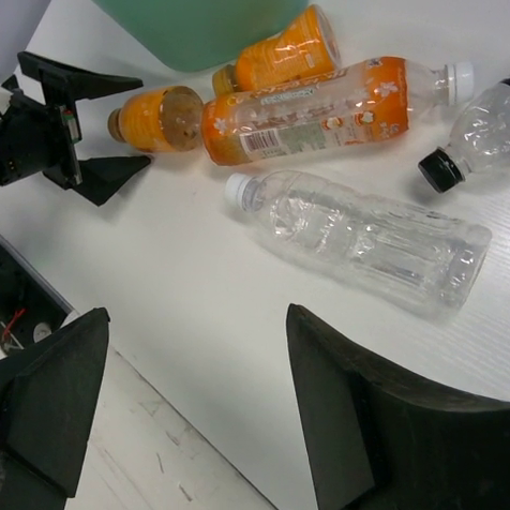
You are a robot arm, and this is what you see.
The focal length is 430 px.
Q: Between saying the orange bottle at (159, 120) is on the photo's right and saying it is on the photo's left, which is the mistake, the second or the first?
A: the first
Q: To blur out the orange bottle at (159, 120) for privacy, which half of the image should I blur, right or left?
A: left
